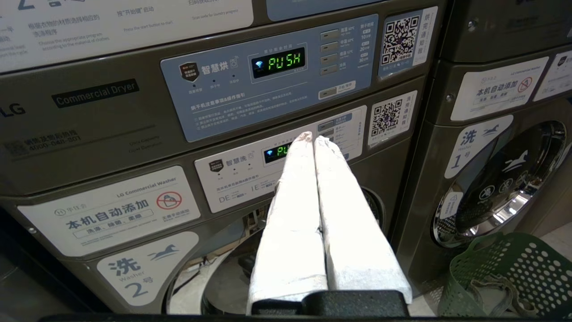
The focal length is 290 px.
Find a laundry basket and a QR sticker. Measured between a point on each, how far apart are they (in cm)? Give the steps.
Laundry basket: at (517, 257), depth ≈ 106.3 cm
QR sticker: at (400, 35), depth ≈ 42.6 cm
Gap across the image ≈ 87.4 cm
Depth gap = 106.3 - 42.6 = 63.7 cm
Straight-line distance = √(gap across the image² + depth gap²) = √(87.4² + 63.7²) = 108.2 cm
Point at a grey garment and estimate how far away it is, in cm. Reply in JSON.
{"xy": [493, 291], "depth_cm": 111.6}
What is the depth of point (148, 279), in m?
0.489
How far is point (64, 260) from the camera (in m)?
0.419
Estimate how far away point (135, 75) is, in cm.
30.0
